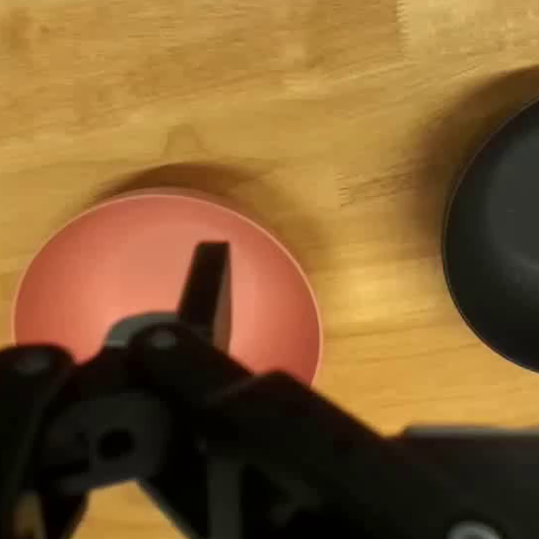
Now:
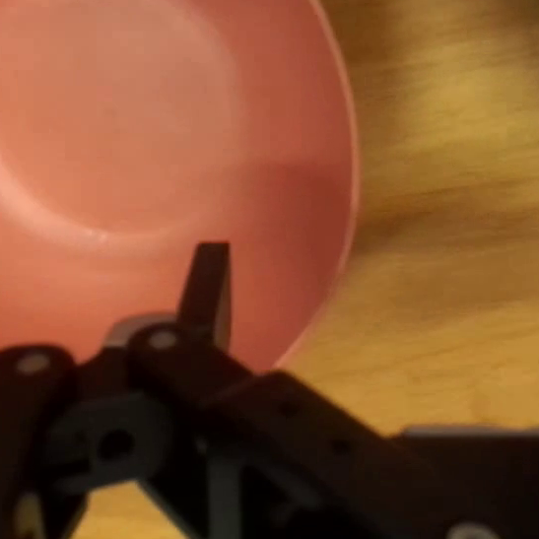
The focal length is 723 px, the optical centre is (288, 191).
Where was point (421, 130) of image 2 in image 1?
[345, 306]
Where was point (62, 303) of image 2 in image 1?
hidden
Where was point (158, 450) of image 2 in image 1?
on the gripper
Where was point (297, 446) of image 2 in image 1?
on the gripper
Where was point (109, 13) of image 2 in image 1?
[188, 243]
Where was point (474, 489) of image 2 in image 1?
on the gripper
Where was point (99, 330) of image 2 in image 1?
hidden
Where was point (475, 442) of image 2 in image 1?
on the gripper
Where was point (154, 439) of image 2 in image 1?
on the gripper
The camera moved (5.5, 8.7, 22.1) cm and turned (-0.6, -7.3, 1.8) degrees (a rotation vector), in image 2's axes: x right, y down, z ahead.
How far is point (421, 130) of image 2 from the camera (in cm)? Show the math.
Same point in image 1: (345, 306)
Lens distortion: small
With the camera's turn undone = (345, 306) rotated by (0.6, 7.3, -1.8) degrees = (443, 297)
Shift in y = 297 - 130 = 167 px
Pixels from centre = 297 - 191 = 106 px
Depth = (focal length * move down - pixels from centre * move ahead) / shift = (723 * 8.7 - 106 * 22.1) / 167 = (6290.1 - 2342.6) / 167 = 3947.5 / 167 = 23.6 cm
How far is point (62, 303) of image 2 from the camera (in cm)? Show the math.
Same point in image 1: hidden, so can't triangulate
Depth: about 25.6 cm
